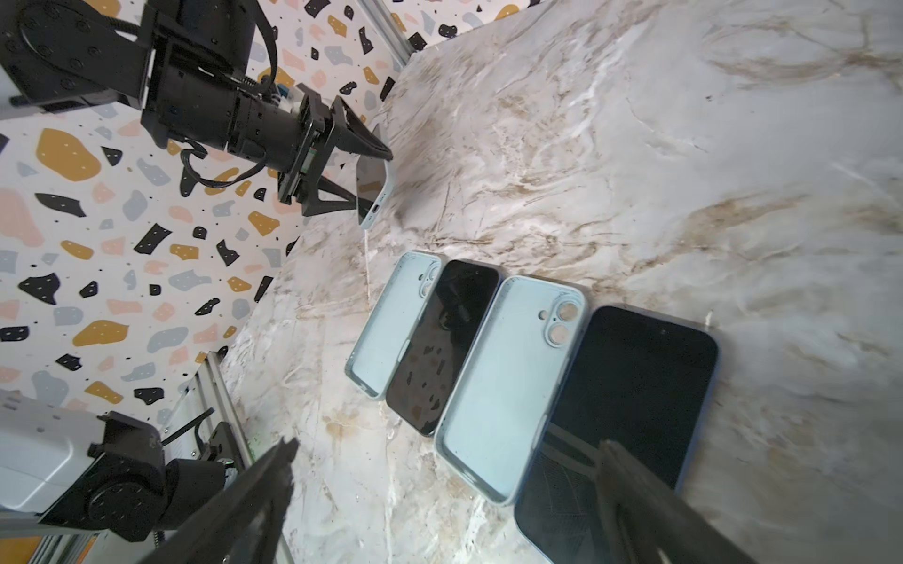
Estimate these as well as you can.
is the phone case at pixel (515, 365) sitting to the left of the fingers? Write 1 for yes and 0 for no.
0

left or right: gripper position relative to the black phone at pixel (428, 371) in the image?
right

